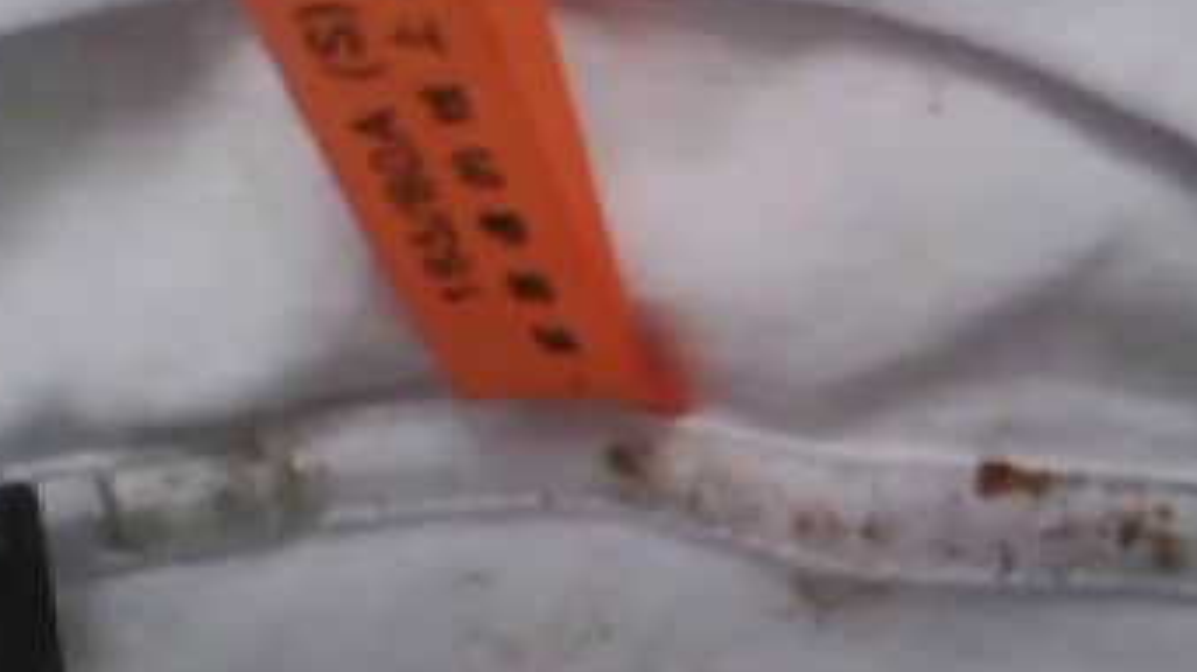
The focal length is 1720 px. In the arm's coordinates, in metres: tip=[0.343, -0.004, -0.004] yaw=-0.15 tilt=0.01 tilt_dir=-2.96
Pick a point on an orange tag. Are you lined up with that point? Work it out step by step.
Orange tag: at (435, 92)
Going straight down, the gripper lands at: (749, 528)
Offset right in the image ≈ -0.021 m
Offset up in the image ≈ 0.037 m
Image right, in the arm's axes = (cos(yaw), sin(yaw)) = (cos(-0.15), sin(-0.15)) = (0.989, -0.149)
Image up, in the arm's axes = (-sin(yaw), cos(yaw)) = (0.149, 0.989)
Move = offset right × image right + offset up × image up = -0.021 × (0.989, -0.149) + 0.037 × (0.149, 0.989) = (-0.015, 0.040) m
Goal = tip + move = (0.343, -0.004) + (-0.015, 0.040) = (0.328, 0.036) m
Distance to move = √((-0.015)² + 0.040²) = 0.043 m
Lined up (within 0.02 m)? 0.043 ≥ 0.02, so no
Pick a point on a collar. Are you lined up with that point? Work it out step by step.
Collar: at (1083, 582)
Going straight down, the gripper lands at: (749, 528)
Offset right in the image ≈ 0.025 m
Offset up in the image ≈ -0.005 m
Image right, in the arm's axes = (cos(yaw), sin(yaw)) = (cos(-0.15), sin(-0.15)) = (0.989, -0.149)
Image up, in the arm's axes = (-sin(yaw), cos(yaw)) = (0.149, 0.989)
Move = offset right × image right + offset up × image up = 0.025 × (0.989, -0.149) + (-0.005) × (0.149, 0.989) = (0.024, -0.009) m
Goal = tip + move = (0.343, -0.004) + (0.024, -0.009) = (0.367, -0.013) m
Distance to move = √(0.024² + (-0.009)²) = 0.026 m
Lined up (within 0.02 m)? 0.026 ≥ 0.02, so no
